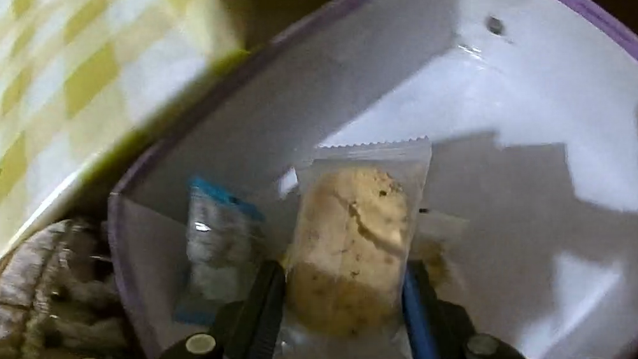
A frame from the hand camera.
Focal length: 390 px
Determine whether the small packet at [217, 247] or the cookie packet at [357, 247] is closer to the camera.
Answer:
cookie packet
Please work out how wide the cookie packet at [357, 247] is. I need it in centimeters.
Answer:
3.8
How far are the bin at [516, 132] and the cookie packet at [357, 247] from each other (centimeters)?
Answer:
21.8
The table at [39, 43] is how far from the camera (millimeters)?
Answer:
312
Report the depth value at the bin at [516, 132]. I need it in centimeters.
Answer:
28.4
